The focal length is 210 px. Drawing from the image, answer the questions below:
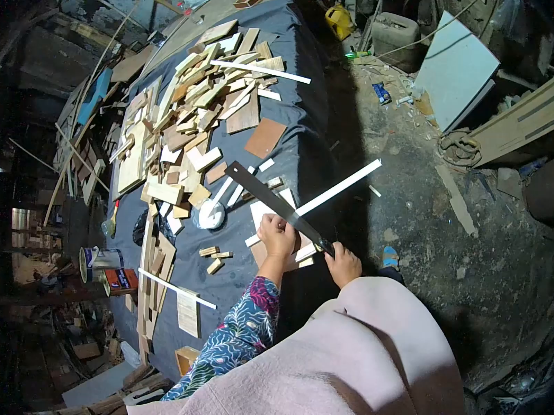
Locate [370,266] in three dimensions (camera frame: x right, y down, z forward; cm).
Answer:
(52.0, 32.9, 107.7)

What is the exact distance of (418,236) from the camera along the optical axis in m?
1.00

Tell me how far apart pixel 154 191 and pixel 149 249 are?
0.22 metres

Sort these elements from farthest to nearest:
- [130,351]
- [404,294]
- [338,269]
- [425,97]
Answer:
[130,351] > [425,97] > [338,269] > [404,294]

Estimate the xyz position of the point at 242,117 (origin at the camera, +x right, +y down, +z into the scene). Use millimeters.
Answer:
(-104, -273, 603)

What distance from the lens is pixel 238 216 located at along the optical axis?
58.1 cm

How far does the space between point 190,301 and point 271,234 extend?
1.310ft

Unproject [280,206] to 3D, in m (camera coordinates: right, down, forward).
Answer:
(0.007, -0.002, 0.459)

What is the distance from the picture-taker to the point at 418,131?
3.414 feet

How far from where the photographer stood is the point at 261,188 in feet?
1.44

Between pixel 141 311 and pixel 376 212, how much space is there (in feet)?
4.33

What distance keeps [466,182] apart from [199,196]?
4.591 feet

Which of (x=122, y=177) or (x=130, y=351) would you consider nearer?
(x=122, y=177)

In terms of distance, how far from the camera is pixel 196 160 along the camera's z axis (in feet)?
2.15

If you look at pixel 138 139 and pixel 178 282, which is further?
pixel 138 139

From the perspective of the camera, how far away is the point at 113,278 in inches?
26.12

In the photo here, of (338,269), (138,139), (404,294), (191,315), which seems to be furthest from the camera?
(138,139)

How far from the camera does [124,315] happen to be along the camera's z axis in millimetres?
894

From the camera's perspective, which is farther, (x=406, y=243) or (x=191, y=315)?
(x=406, y=243)

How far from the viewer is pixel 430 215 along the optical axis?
977mm

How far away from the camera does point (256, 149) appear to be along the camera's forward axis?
0.58 metres

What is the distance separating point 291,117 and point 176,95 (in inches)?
21.90

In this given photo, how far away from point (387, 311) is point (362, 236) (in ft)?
2.68
